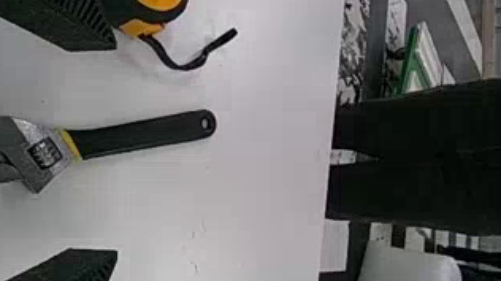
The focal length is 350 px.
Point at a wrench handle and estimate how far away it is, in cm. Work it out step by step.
Location: (184, 127)
Edge pixels: (140, 121), (144, 147)
Apparent span = sqrt((144 - 140)**2 + (147 - 121)**2) = 26 px
Physical span ~ 2.0 cm
Depth = focal length * physical span / apparent span = 350 * 2.0 / 26 = 26.9 cm
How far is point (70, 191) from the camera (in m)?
0.230
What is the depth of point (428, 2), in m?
3.534
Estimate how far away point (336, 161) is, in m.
2.043
